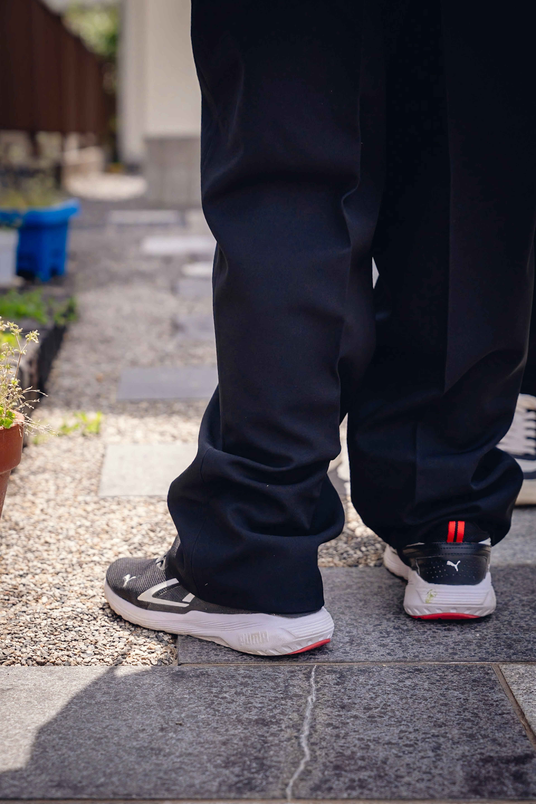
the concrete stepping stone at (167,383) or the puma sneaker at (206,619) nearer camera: The puma sneaker
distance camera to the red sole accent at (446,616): 1.44 m
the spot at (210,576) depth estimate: 1.36 m
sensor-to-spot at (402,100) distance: 1.39 m
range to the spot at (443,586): 1.44 m
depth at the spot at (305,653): 1.38 m
